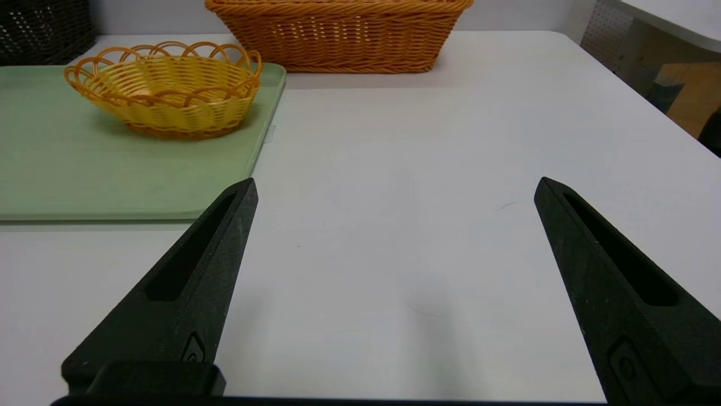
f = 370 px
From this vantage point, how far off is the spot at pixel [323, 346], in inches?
7.6 inches, roughly.

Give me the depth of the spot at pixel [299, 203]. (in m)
The camera is 0.276 metres from the spot at pixel [299, 203].

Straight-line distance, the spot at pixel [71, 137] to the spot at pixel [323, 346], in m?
Close to 0.330 metres.

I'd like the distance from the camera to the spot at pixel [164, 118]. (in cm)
Around 31.2 centimetres.

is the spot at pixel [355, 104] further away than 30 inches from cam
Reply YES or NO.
NO.

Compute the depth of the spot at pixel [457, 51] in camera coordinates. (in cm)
It's roughly 50.8 centimetres from the lens.

